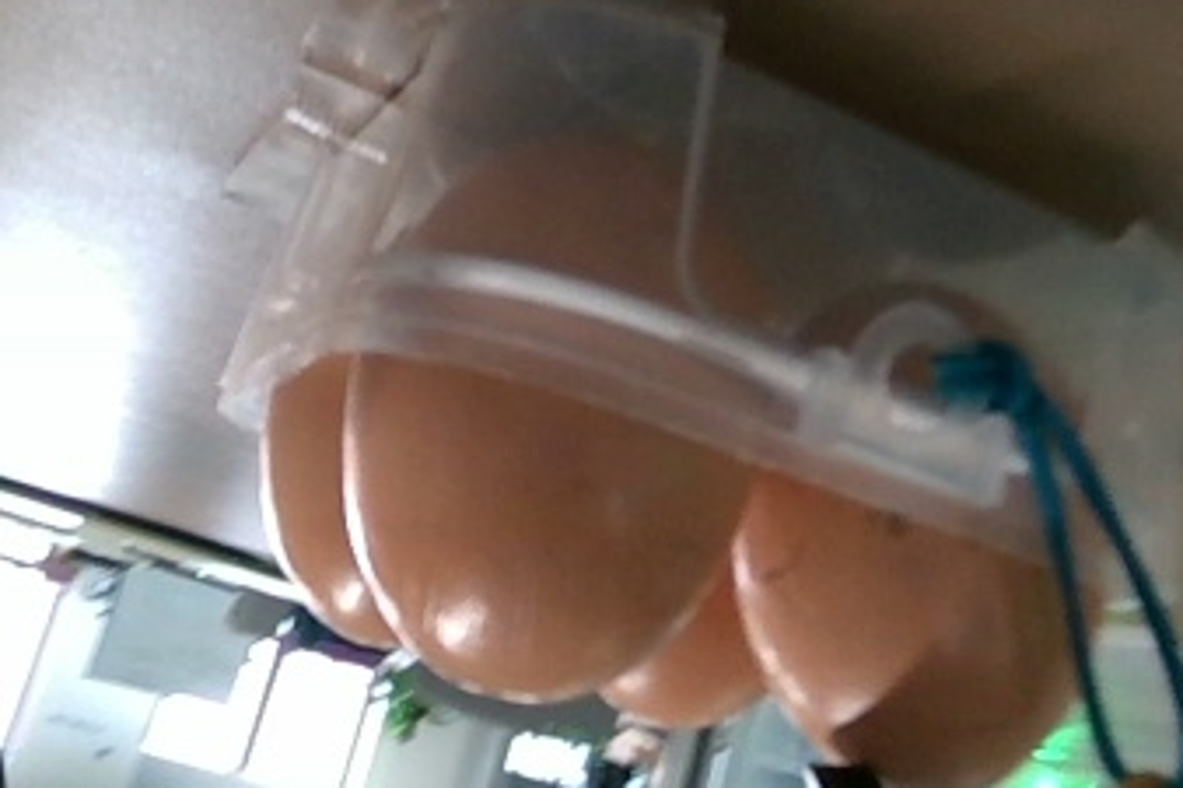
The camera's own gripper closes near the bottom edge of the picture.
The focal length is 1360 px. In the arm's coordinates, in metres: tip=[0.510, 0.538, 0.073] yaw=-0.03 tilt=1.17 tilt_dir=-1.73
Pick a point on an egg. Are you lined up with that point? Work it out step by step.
Egg: at (302, 446)
Spot straight below the gripper: (588, 210)
Offset right in the image ≈ -0.026 m
Offset up in the image ≈ 0.006 m (measured parallel to the ground, though from here the point appears below the landing spot)
Image right, in the arm's axes = (cos(yaw), sin(yaw)) = (cos(-0.03), sin(-0.03)) = (1.000, -0.030)
Image up, in the arm's axes = (-sin(yaw), cos(yaw)) = (0.030, 1.000)
Move = offset right × image right + offset up × image up = -0.026 × (1.000, -0.030) + 0.006 × (0.030, 1.000) = (-0.026, 0.007) m
Target = tip + move = (0.510, 0.538) + (-0.026, 0.007) = (0.484, 0.545) m
Length of the move = √((-0.026)² + 0.007²) = 0.027 m
Lined up (within 0.02 m)? 0.027 ≥ 0.02, so no
